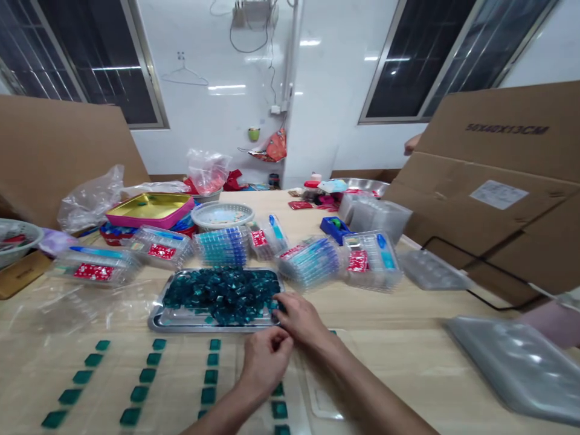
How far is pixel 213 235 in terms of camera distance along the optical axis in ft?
1.618

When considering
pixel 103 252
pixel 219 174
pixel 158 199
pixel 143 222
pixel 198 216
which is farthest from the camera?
pixel 219 174

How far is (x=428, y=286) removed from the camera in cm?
59.6

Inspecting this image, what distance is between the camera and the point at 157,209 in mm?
754

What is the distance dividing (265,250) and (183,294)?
0.857ft

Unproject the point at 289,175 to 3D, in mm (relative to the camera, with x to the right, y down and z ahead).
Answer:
(-16, -536, 1864)

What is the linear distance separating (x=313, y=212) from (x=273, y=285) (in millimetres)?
609

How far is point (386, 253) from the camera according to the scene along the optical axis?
20.17 inches

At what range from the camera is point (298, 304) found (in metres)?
0.371

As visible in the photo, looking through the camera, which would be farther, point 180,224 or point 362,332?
point 180,224

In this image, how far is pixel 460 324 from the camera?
0.467 m

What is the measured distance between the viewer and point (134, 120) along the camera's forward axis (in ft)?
4.922

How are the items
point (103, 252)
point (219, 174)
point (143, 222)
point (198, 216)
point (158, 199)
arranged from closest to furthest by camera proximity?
point (103, 252) < point (143, 222) < point (198, 216) < point (158, 199) < point (219, 174)

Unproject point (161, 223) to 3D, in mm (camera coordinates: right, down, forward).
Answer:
(-429, 28, 551)

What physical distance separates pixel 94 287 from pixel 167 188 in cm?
50.5

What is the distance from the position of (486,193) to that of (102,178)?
1165mm

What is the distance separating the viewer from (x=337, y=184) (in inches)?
38.20

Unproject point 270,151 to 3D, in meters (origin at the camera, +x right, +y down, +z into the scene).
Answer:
(-0.176, -0.777, 1.680)

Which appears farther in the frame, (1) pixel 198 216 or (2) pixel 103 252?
(1) pixel 198 216

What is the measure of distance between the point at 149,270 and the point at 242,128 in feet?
6.004

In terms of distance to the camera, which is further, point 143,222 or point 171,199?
point 171,199

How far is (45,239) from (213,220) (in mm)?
521

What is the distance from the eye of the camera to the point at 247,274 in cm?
50.9
